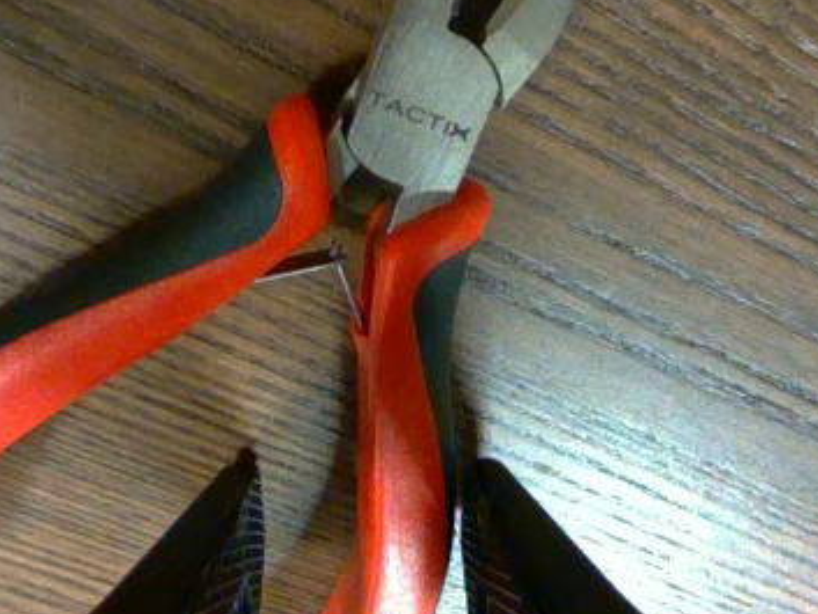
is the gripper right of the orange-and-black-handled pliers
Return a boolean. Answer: True
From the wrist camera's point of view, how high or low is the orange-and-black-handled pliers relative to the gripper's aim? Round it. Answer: Up 3 cm.
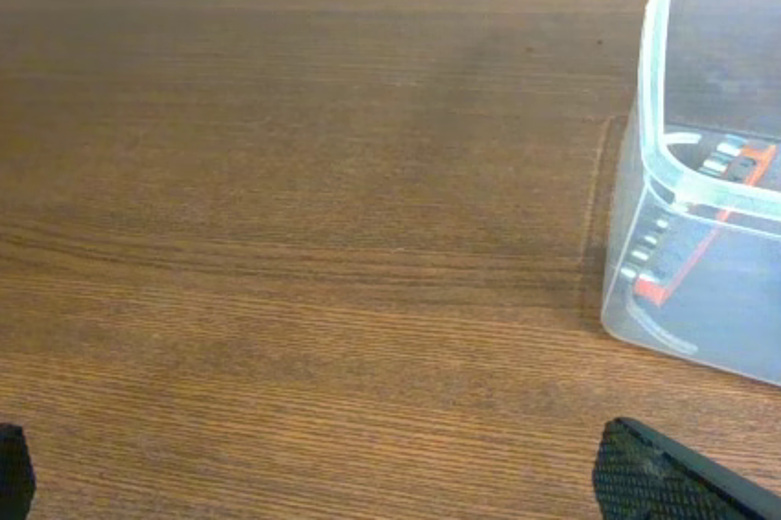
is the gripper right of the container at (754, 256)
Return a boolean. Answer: False
